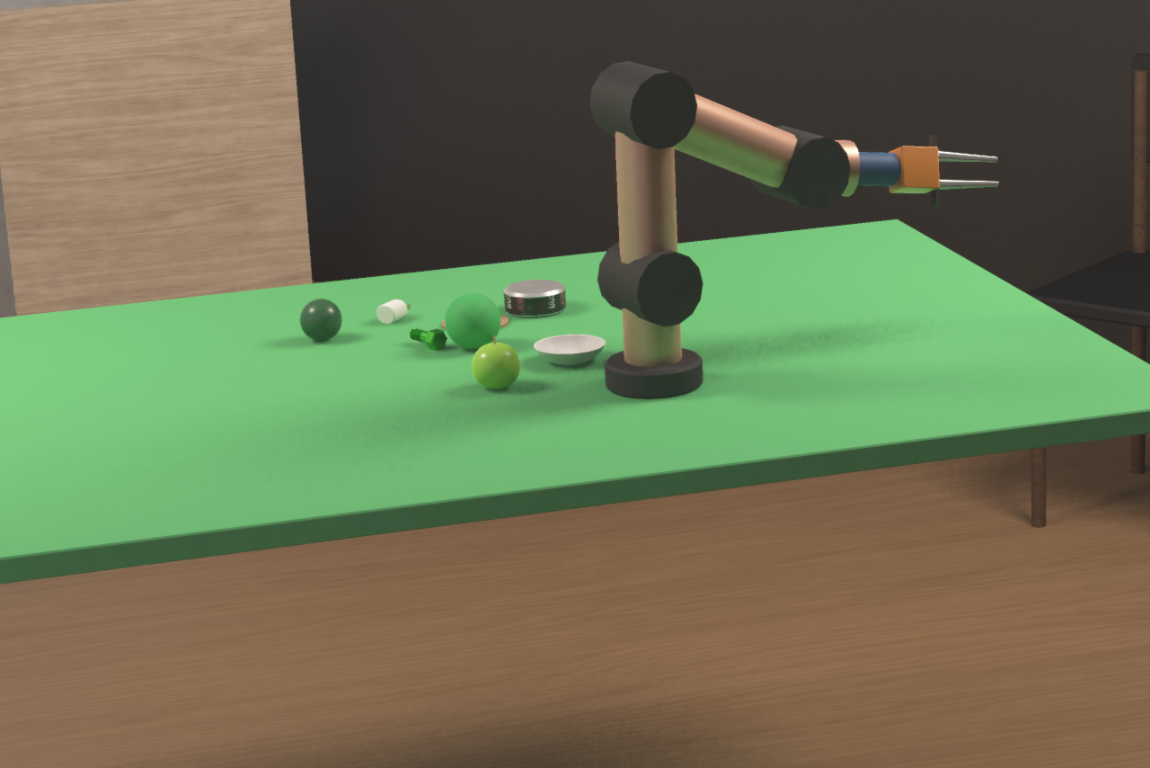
The can at (x=535, y=299) or the spot at (x=1071, y=218), which one's closer? Format: JSON
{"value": "can at (x=535, y=299)"}

The spot at (x=365, y=26) or the spot at (x=583, y=275), which one's closer? Format: JSON
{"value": "spot at (x=583, y=275)"}

The spot at (x=754, y=308) or the spot at (x=154, y=686), which one's closer? Format: JSON
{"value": "spot at (x=754, y=308)"}

Checking: how far is the charger at (x=393, y=311) from my camera right now in m? Format: JSON
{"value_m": 3.78}

For this image, determine the depth of the ball at (x=321, y=319). (Unit: m) Format: JSON
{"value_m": 3.69}

How far does the camera sit from the spot at (x=467, y=343) in m? Format: JSON
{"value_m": 3.62}

i need the depth for the spot at (x=549, y=311)
(Unit: m) Format: JSON
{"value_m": 3.78}

